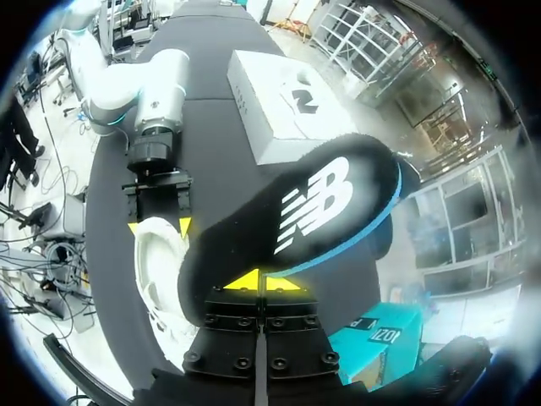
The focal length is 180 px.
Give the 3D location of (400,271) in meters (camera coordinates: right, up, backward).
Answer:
(1.579, -0.778, -1.524)

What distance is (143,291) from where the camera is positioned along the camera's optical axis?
0.618 ft

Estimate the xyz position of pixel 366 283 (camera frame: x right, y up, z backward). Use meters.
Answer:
(0.283, -0.219, -0.403)

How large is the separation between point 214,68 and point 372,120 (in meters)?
2.870

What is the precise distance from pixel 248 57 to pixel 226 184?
0.430 m

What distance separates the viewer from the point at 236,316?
0.071 metres

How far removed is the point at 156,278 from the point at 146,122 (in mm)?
259

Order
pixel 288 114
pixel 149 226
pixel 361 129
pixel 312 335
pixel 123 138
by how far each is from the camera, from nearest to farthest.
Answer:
pixel 312 335 < pixel 149 226 < pixel 123 138 < pixel 288 114 < pixel 361 129

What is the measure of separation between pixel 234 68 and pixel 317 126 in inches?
11.82

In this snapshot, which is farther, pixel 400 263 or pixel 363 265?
pixel 400 263

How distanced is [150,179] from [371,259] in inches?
22.30

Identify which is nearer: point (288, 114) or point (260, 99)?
point (260, 99)

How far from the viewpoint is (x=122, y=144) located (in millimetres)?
307

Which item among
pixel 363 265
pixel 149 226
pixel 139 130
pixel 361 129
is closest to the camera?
pixel 149 226

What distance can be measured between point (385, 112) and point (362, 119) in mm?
1371

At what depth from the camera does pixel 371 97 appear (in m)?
2.335

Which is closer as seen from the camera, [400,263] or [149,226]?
[149,226]

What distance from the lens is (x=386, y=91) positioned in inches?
84.32

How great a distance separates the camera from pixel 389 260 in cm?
150.9

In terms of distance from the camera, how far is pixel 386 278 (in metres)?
1.429

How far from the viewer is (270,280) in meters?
0.095

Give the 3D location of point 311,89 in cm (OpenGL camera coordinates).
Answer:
(14.1, 34.8, -44.3)

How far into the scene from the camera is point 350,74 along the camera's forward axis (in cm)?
209.3
